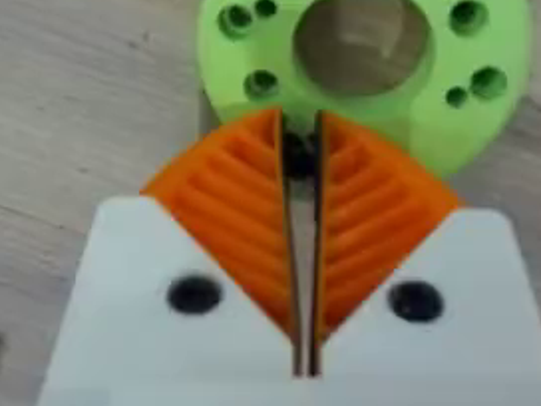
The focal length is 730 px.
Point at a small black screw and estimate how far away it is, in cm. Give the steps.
Pixel: (195, 289)
Opposite edges: (168, 295), (221, 295)
Apparent span = 221 − 168 = 53 px
Real span ≈ 1.1 cm
Depth = focal length × real span ÷ apparent span = 730 × 1.1 ÷ 53 = 15.2 cm
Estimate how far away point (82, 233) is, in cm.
23.9
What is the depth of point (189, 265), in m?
0.148
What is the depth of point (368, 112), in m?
0.206
